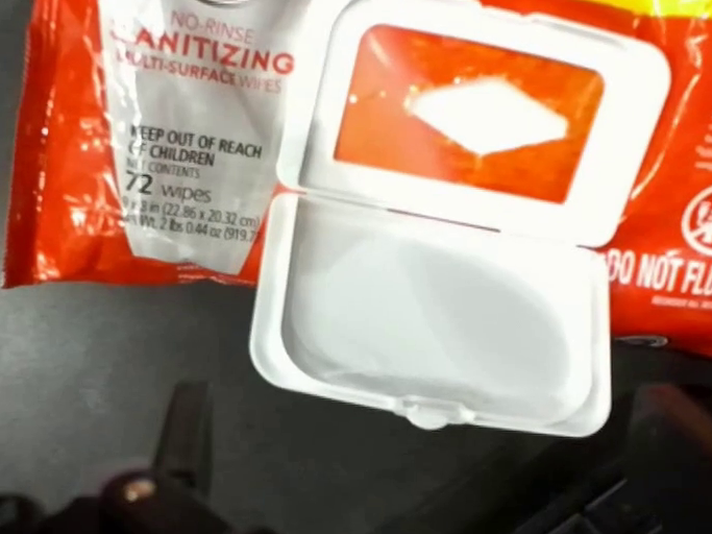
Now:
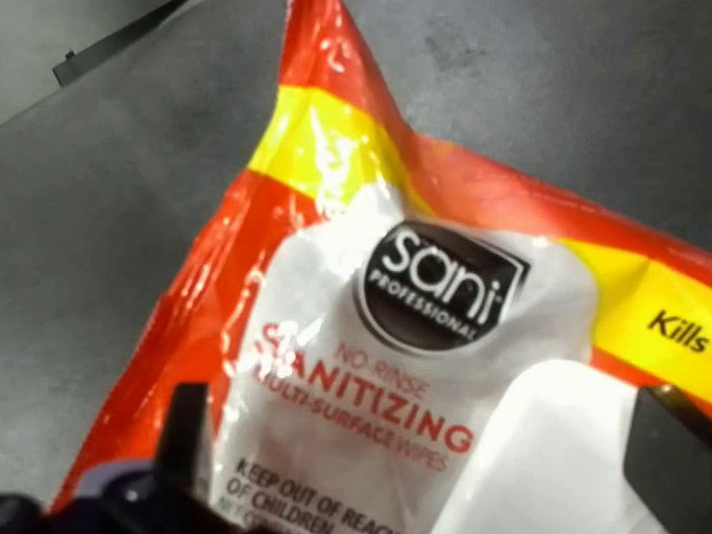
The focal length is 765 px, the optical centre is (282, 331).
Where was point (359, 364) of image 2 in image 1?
[193, 25]
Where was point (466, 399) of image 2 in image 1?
[280, 31]
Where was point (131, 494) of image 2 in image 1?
on the gripper
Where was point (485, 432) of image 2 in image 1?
[300, 52]
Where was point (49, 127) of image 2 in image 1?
out of view
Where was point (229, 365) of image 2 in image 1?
[98, 58]
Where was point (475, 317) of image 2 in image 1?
out of view
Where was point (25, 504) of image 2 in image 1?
on the gripper
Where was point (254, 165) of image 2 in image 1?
out of view
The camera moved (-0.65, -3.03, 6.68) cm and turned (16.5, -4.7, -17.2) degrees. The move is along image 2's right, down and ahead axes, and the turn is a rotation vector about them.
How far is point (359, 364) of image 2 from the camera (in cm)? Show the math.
Same point in image 1: (193, 25)
Lens distortion: small
With the camera's turn undone = (193, 25) rotated by (-16.5, 4.7, 17.2) degrees = (316, 255)
Shift in y = 255 - 364 = -109 px
Pixels from centre = 255 - 331 = -76 px
Depth = (focal length × move down - pixels from centre × move ahead) / shift = (765 × (-3.03) - (-76) × 6.68) / (-109) = (-2317.95 - (-507.68)) / (-109) = -1810.27 / (-109) = 16.6 cm
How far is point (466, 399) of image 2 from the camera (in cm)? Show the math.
Same point in image 1: (280, 31)
Lens distortion: small
With the camera's turn undone = (280, 31) rotated by (-16.5, 4.7, 17.2) degrees = (393, 282)
Shift in y = 282 - 399 = -117 px
Pixels from centre = 282 - 331 = -49 px
Depth = (focal length × move down - pixels from centre × move ahead) / shift = (765 × (-3.03) - (-49) × 6.68) / (-117) = (-2317.95 - (-327.32)) / (-117) = -1990.63 / (-117) = 17.0 cm
